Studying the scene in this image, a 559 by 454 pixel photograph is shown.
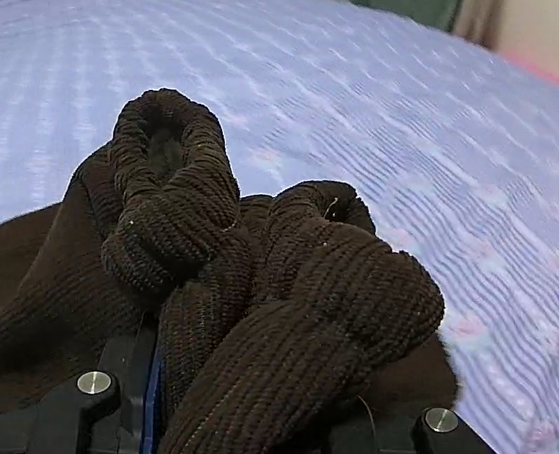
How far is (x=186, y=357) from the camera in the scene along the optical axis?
0.081m

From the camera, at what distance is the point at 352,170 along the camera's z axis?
0.355 m

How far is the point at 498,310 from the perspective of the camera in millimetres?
242

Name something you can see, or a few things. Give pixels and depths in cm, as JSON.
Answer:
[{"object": "bed", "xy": [348, 85], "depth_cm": 49.1}, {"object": "dark brown pants", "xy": [209, 280], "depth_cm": 8.7}]

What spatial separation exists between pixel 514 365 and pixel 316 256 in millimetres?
204

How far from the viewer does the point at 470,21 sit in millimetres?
1313

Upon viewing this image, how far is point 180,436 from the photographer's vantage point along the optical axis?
6.6 centimetres

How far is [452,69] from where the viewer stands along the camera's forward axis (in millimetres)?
543

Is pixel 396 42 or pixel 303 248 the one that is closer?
pixel 303 248

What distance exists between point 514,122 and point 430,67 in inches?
6.80

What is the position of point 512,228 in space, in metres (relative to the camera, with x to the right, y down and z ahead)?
(0.181, 0.004, 0.294)

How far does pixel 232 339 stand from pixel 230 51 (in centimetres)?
61.2

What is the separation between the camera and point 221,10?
2.929 feet

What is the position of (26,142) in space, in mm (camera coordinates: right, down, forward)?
(-278, -92, 405)

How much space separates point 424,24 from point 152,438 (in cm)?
179.8

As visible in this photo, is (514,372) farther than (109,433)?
Yes

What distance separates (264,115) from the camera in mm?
435

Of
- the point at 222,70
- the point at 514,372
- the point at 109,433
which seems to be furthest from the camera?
the point at 222,70
